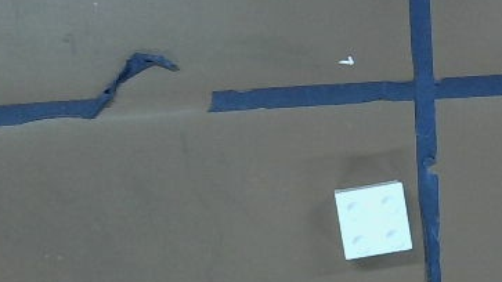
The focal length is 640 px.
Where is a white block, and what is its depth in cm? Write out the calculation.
Location: (375, 227)
Opposite edges: (368, 185), (378, 253)
Size in pixels = √((378 − 368)² + (253 − 185)²) = 69 px
True size ≈ 3.4 cm
Depth = focal length × true size ÷ size in pixels = 640 × 3.4 ÷ 69 = 31.5 cm
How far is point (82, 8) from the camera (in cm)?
30.7
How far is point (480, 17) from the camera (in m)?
0.309
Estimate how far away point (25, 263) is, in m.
0.313
